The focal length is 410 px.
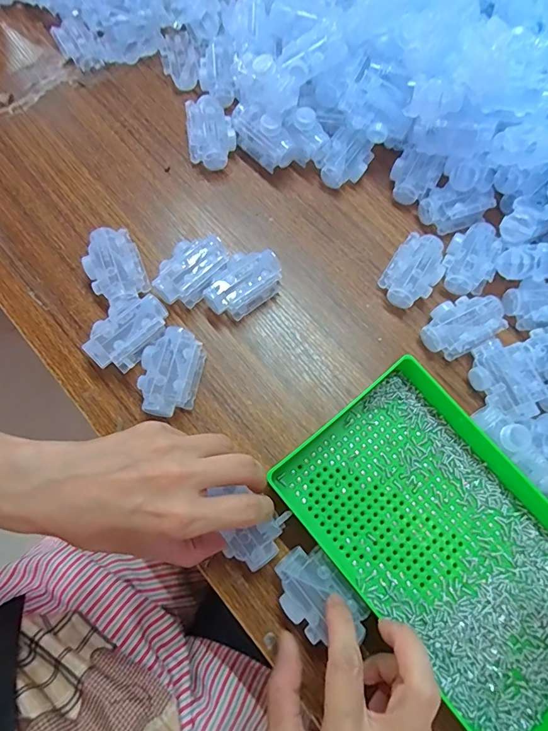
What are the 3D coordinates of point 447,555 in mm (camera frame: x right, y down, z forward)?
(129, 141, 302)

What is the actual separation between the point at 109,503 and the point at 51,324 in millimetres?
197

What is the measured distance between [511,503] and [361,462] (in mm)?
119

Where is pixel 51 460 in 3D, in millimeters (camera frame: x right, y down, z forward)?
(-125, 53, 228)

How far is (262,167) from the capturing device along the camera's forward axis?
409mm

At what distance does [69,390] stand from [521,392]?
367mm

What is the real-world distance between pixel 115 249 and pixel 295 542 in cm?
27.7

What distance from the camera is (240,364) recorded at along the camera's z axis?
35.0 centimetres

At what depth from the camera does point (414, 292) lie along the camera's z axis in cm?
35.6

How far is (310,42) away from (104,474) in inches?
16.26

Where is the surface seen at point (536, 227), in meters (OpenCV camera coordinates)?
(0.229, -0.120, 0.354)

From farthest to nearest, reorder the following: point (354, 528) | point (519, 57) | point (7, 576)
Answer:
1. point (7, 576)
2. point (519, 57)
3. point (354, 528)

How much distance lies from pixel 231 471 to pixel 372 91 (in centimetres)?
36.1

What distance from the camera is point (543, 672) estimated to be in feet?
0.918

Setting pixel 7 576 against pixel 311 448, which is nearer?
pixel 311 448

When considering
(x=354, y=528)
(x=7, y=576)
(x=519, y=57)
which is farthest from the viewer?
(x=7, y=576)

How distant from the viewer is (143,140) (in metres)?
0.412

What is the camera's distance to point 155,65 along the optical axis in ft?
1.428

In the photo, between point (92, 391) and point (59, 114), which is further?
point (59, 114)

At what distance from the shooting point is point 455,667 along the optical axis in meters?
0.277

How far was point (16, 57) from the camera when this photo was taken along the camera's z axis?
17.25 inches

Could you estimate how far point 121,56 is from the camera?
433mm
